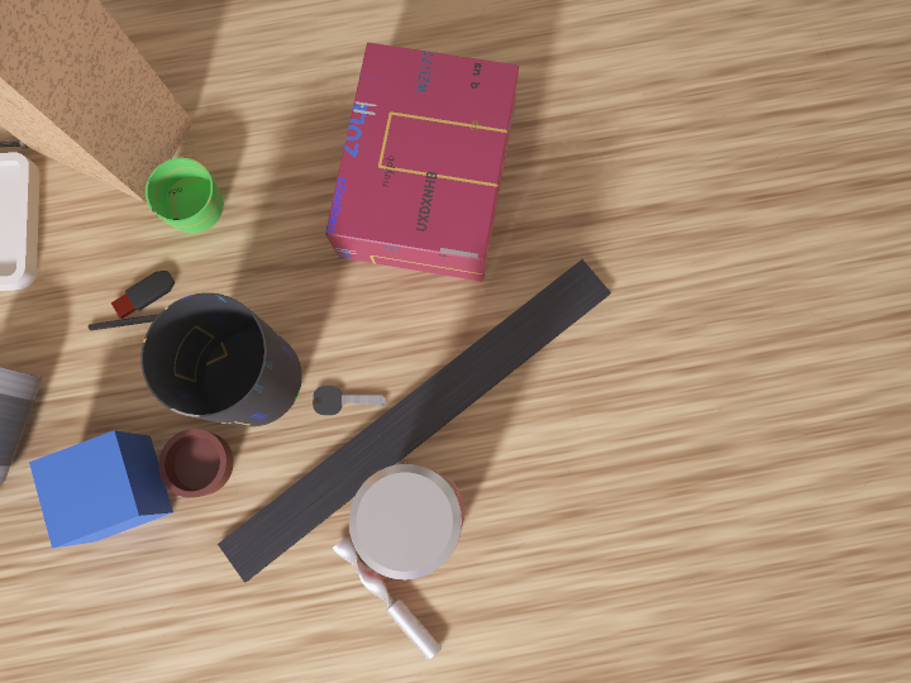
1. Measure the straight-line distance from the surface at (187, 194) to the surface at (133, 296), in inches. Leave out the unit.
3.1
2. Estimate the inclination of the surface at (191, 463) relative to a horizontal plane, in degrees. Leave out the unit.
0
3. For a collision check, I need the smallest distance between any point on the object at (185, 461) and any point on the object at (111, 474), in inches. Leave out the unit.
0.2
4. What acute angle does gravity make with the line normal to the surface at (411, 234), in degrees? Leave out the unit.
0
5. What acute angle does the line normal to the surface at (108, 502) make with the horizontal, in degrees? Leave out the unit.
90
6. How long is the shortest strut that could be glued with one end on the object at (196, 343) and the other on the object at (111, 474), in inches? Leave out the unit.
1.7
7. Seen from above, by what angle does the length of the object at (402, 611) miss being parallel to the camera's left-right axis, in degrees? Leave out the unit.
47
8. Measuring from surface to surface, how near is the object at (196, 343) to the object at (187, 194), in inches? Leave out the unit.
2.9
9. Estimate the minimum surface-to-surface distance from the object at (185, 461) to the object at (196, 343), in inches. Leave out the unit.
0.4
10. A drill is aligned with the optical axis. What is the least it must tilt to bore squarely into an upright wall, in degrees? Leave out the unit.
79
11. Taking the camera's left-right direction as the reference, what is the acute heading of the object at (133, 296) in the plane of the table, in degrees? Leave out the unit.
34
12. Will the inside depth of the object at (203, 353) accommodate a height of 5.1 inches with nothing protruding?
No
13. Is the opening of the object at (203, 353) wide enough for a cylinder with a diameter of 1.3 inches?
Yes
